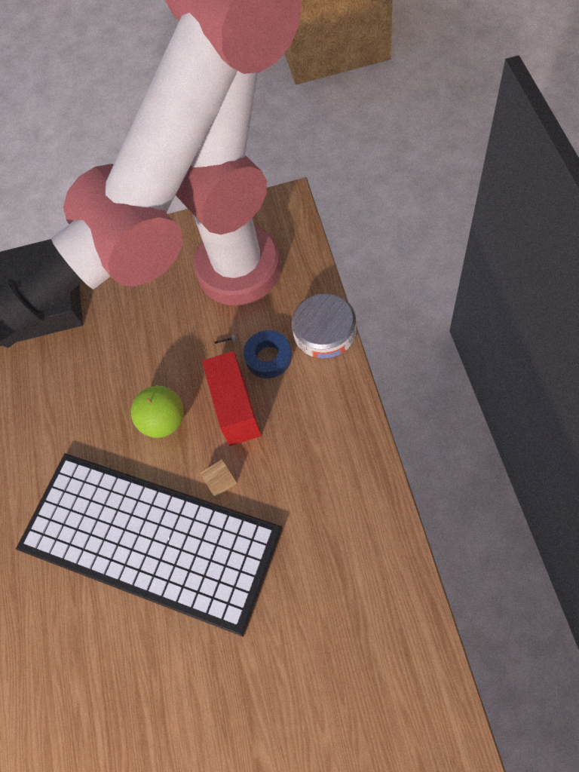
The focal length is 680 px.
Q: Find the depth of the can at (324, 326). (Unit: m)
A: Estimated at 0.89 m.
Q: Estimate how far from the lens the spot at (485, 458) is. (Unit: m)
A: Maybe 1.49 m.
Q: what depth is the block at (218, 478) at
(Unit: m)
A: Somewhere near 0.83 m.
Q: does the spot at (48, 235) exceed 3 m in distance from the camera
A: Nope
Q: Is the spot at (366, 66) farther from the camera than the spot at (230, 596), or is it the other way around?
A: the spot at (366, 66)
